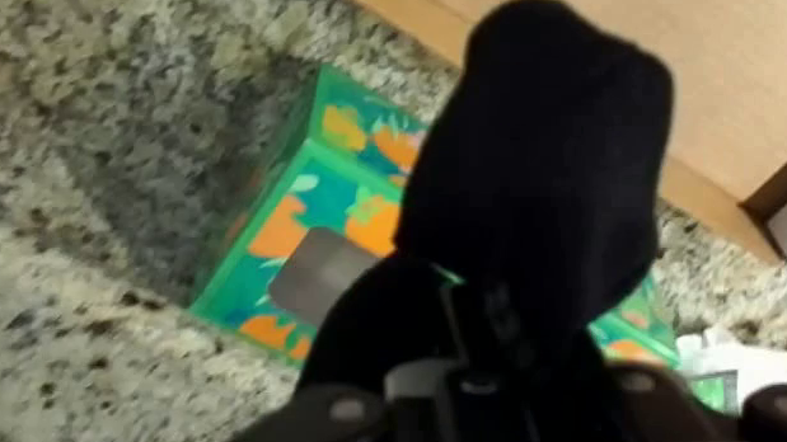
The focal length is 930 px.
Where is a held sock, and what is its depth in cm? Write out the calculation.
Pixel: (542, 170)
Opposite edges: (503, 284), (611, 34)
Apparent span = √((611 − 503)² + (284 − 34)²) = 272 px
Actual span ≈ 4.1 cm
Distance from the camera = focal length × actual span / apparent span = 930 × 4.1 / 272 = 14.0 cm
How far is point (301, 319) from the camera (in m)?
0.471
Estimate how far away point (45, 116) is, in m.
0.517
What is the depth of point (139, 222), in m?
0.525
